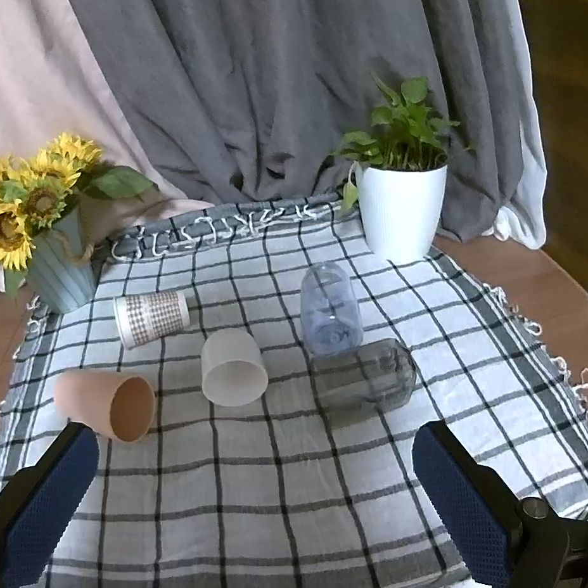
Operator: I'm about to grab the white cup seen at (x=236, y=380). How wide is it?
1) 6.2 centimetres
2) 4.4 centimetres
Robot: 1
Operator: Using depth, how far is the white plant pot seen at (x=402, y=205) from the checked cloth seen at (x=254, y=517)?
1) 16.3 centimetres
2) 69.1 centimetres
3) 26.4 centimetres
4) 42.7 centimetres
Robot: 4
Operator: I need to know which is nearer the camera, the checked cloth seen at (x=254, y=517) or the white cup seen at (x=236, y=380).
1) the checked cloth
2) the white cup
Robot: 1
